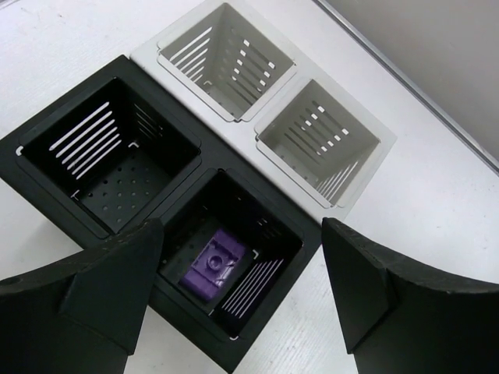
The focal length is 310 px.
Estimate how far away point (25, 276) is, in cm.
8.0
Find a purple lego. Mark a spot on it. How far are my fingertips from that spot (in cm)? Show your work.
Where the fingertips would meet: at (239, 224), depth ≈ 14.9 cm
Purple lego: at (217, 260), depth ≈ 27.2 cm
Forward = object depth - fingertip depth = 27.2 - 14.9 = 12.3 cm
Right of the fingertips ≈ -2.5 cm
Down from the fingertips ≈ 4.5 cm
Distance = √(forward² + right² + down²) = √(12.3² + (-2.5)² + 4.5²) = 13.3 cm
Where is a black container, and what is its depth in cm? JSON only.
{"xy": [115, 156], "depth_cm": 28.5}
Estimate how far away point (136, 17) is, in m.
0.36
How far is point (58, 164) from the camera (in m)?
0.21
